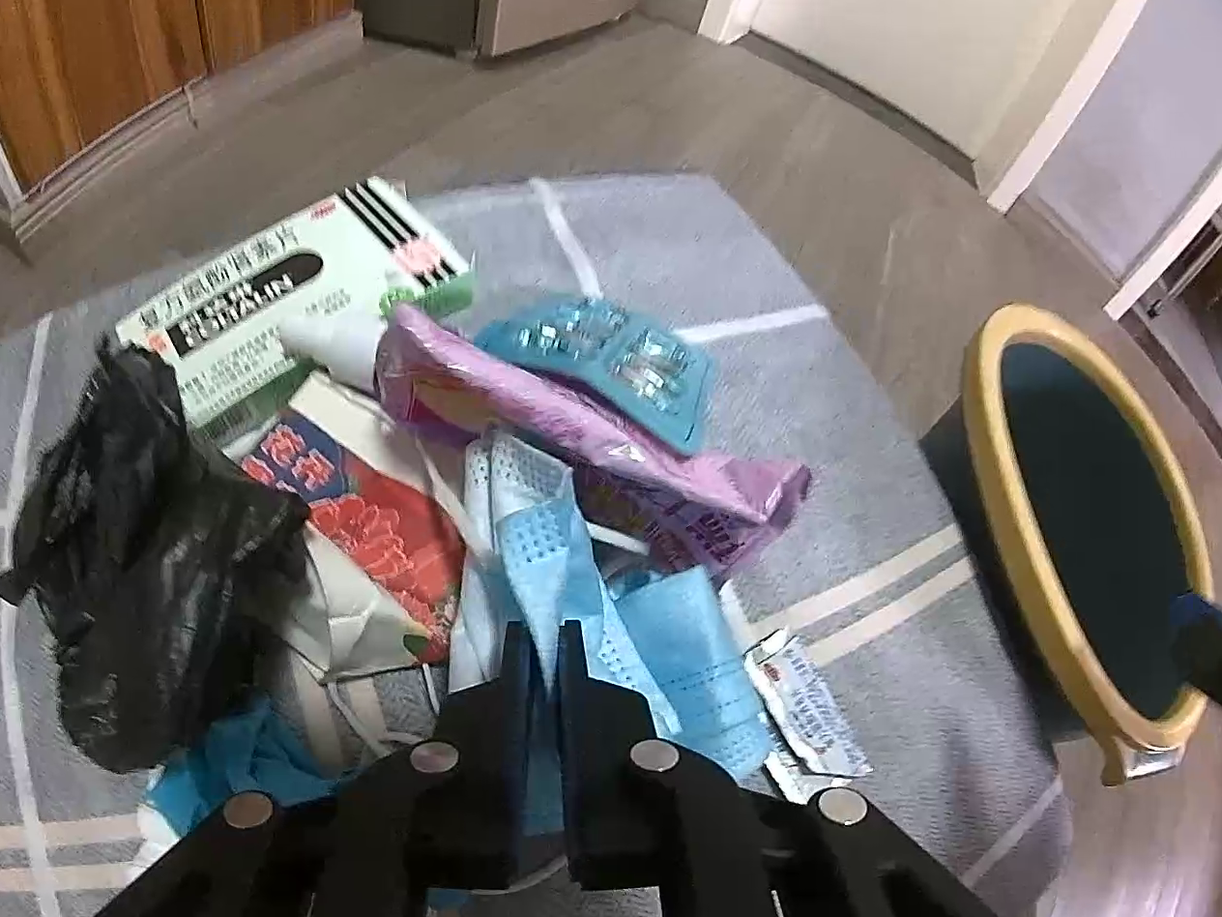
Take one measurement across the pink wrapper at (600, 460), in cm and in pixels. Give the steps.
Actual size: about 11.2 cm
Endpoints: (376, 370), (780, 533)
Apparent size = sqrt((780 - 376)^2 + (533 - 370)^2) = 436 px
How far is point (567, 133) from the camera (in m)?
0.689
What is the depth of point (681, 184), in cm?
27.8
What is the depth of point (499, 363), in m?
0.135
